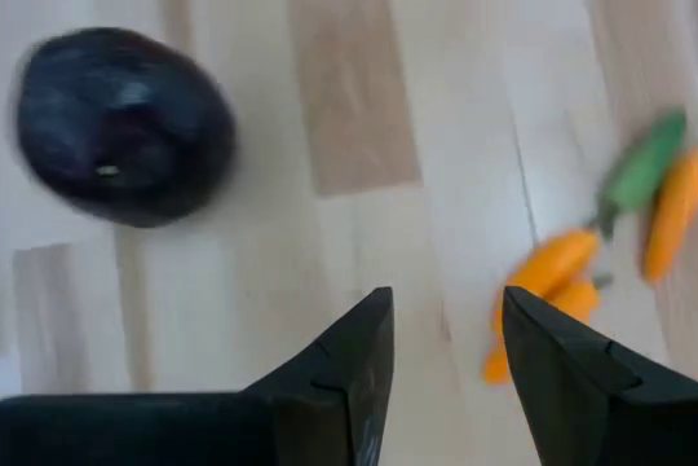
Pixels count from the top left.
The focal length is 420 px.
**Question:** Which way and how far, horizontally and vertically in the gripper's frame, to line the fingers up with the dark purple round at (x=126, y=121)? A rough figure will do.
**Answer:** 98 mm left, then 44 mm up

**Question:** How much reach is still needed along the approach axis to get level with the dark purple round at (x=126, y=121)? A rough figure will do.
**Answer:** 37 mm

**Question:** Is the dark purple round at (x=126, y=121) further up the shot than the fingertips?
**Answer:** yes

